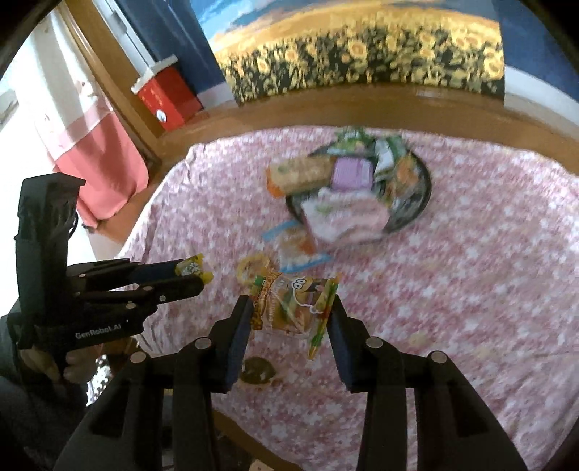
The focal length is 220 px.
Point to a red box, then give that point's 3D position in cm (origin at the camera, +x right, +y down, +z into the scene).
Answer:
(167,98), at (-34.7, -40.7, 45.7)

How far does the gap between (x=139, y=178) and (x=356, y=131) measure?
0.742 metres

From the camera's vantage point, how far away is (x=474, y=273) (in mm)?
146

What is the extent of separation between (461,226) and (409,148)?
129 mm

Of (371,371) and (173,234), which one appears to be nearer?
(371,371)

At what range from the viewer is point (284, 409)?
0.132 metres

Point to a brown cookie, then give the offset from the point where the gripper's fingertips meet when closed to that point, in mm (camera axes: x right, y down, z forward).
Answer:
(257, 370), offset (-28, 69, 32)

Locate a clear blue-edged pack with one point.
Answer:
[297,246]

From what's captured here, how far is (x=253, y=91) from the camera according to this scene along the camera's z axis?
36.0cm

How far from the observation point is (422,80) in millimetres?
207

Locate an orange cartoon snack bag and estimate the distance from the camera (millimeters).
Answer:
(290, 308), 109 millimeters

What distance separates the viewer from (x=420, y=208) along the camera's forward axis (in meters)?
0.193

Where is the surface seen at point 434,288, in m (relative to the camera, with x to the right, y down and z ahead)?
(0.123, 0.039, 0.158)

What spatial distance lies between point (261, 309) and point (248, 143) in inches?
14.40

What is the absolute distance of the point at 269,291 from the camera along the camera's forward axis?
11.9 centimetres

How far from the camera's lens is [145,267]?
172mm

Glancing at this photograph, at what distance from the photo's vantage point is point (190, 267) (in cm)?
18.0

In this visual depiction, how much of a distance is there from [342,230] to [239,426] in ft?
0.636

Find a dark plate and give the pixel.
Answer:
(416, 210)

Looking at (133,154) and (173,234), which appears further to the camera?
(133,154)

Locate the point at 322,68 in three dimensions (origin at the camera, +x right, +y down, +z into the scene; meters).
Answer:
(0.051, -0.274, 0.268)

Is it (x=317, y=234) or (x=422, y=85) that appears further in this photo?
(x=422, y=85)
